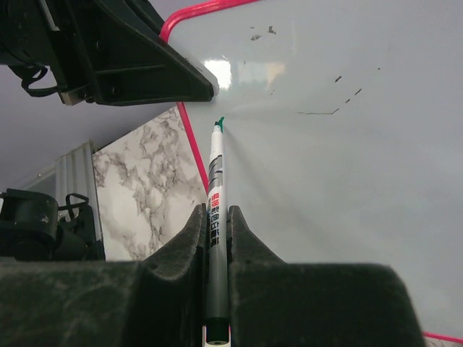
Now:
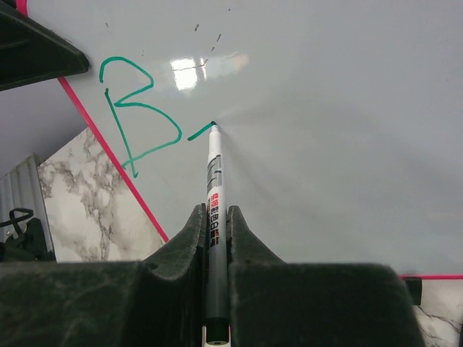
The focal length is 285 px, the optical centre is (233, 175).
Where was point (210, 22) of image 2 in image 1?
[353, 76]
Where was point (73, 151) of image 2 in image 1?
[129, 145]
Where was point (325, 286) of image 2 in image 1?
on the gripper
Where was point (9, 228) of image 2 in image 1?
[63, 212]
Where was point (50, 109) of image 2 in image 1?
hidden
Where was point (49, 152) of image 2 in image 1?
[104, 141]
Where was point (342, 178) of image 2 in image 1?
[441, 241]
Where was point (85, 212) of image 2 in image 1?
[137, 209]
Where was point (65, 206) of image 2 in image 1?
[117, 198]
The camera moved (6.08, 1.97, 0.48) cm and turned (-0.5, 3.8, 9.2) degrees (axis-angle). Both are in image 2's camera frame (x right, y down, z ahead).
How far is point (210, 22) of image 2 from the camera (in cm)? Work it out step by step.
Match in image 1: (353, 76)
Lens distortion: small
With the camera's turn undone = (353, 76) rotated by (0.5, -3.8, -9.2) degrees = (315, 59)
Shift in x = 315 − 210 = 105 px
Pixels from centre = 315 − 233 = 82 px
Depth = (focal length × move right − pixels from centre × move ahead) / shift = (285 × 6.08 − 82 × 0.48) / 105 = (1732.8 − 39.36) / 105 = 1693.44 / 105 = 16.1 cm
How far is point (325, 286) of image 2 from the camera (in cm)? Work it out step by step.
Match in image 1: it moves with the camera, so can't triangulate
Depth by eye ≈ 3.3 cm
